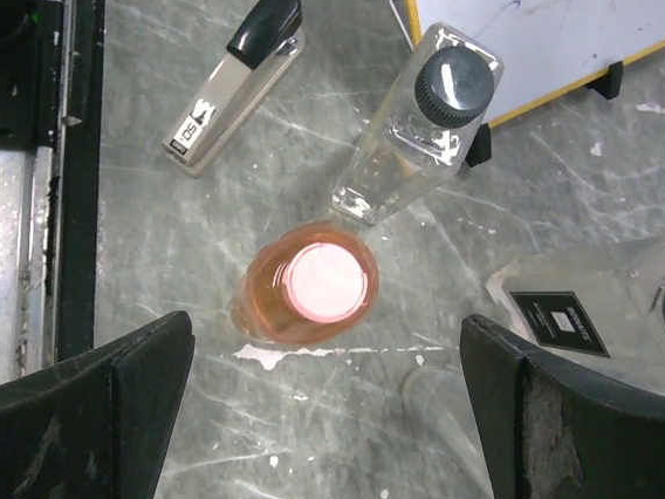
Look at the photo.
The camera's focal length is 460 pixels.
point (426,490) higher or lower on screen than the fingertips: lower
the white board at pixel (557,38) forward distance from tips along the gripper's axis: 29.7 centimeters
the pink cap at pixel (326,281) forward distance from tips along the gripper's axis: 2.2 centimeters
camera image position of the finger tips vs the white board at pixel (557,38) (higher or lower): lower
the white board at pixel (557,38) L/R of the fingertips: right
